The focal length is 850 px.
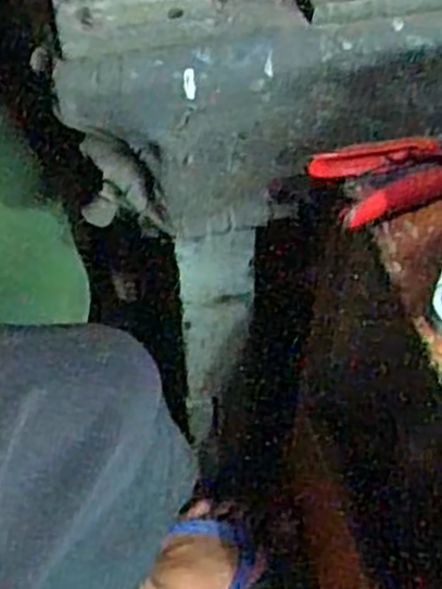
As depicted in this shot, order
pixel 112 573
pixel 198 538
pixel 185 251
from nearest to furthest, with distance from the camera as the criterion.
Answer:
pixel 112 573, pixel 185 251, pixel 198 538

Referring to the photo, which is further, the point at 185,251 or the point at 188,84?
the point at 185,251

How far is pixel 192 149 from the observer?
21.59 inches

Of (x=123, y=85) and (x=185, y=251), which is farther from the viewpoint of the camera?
(x=185, y=251)

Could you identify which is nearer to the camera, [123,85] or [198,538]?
[123,85]

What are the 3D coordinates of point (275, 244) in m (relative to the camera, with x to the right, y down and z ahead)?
(0.040, -0.039, 0.646)

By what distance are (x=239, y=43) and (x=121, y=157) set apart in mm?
118

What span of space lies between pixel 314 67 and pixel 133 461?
267 millimetres

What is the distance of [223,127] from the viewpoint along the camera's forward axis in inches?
21.33

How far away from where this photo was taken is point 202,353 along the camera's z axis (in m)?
0.760

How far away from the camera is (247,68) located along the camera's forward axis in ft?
1.719

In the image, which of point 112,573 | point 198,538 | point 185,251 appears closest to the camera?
point 112,573

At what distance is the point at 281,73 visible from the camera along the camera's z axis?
528 millimetres

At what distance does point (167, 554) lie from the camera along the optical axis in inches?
32.66

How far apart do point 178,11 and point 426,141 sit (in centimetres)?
17.9

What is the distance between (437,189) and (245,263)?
0.574ft

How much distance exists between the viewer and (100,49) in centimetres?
50.4

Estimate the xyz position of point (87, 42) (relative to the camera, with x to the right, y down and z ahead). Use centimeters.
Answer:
(-8.1, -15.2, 50.2)

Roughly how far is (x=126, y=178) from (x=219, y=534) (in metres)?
0.430

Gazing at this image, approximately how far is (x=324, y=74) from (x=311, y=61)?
0.038 feet

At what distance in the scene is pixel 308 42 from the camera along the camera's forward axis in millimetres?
529

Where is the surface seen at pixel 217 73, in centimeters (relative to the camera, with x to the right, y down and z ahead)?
(-0.2, -13.8, 52.2)

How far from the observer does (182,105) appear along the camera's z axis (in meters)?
0.522
